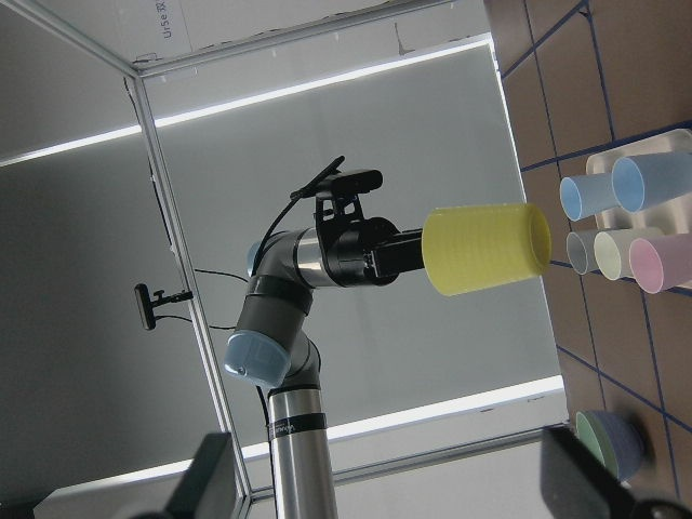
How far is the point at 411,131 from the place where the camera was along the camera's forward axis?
2460 mm

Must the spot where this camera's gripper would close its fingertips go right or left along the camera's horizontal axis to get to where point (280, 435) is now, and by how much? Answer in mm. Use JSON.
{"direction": "left", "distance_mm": 101}

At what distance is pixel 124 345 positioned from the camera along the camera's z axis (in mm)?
2585

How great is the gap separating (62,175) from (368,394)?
6.186 ft

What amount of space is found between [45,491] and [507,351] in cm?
256.6

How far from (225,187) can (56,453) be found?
1.69 m

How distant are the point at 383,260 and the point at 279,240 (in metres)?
0.18

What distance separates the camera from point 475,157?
2464mm

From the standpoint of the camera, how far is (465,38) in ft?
7.83

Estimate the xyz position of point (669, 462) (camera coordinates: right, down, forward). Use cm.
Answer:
(58.2, 36.7, 90.3)

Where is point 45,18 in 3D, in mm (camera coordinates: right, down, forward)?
(-533, -424, 879)

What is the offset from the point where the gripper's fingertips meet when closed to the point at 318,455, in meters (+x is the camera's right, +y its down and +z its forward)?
(-0.051, 0.200, 0.500)

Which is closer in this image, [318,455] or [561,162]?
[318,455]

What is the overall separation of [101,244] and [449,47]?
1969mm

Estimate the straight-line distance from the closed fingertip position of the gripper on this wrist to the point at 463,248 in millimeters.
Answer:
328

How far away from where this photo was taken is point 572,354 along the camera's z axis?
4.131 ft

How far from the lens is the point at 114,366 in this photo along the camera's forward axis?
2601 mm

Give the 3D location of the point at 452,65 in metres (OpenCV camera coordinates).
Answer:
(0.499, -0.931, 2.411)

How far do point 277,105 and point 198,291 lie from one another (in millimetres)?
1388

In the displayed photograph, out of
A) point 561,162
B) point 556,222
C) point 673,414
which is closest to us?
point 673,414

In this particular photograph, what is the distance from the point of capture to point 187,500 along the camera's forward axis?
0.364ft

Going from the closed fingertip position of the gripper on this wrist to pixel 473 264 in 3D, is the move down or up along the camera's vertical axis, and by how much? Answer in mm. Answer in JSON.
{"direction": "up", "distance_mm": 53}

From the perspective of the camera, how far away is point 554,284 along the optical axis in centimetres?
127.2

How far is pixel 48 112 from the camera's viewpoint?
97.23 inches

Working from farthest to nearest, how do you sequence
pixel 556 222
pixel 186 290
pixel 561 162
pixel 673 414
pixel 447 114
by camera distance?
1. pixel 447 114
2. pixel 186 290
3. pixel 556 222
4. pixel 561 162
5. pixel 673 414

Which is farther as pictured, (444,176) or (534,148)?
(444,176)

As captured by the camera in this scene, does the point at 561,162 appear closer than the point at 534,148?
Yes
